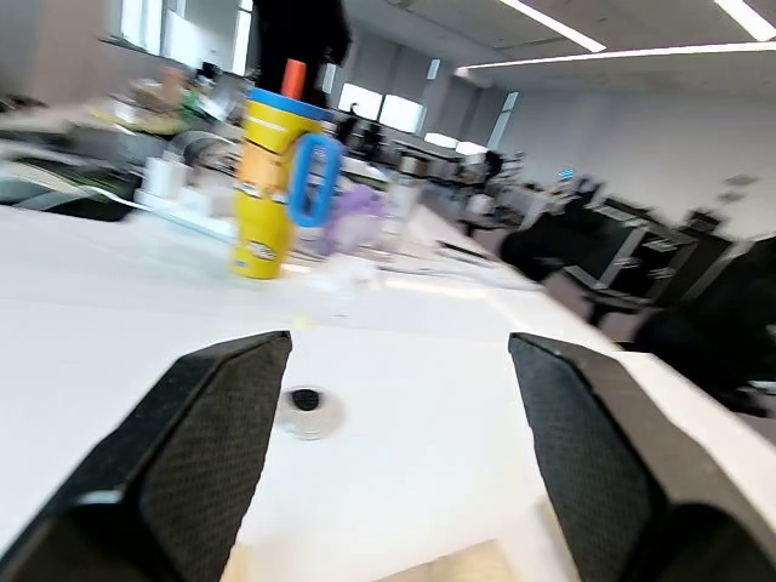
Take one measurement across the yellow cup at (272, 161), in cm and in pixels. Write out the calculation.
Real size ≈ 21.2 cm
Edges: (239, 272), (292, 99)
Size in pixels = √((292 - 239)² + (272 - 99)²) = 181 px
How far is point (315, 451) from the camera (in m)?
0.258
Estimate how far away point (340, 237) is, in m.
0.617
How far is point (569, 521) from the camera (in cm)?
6.8
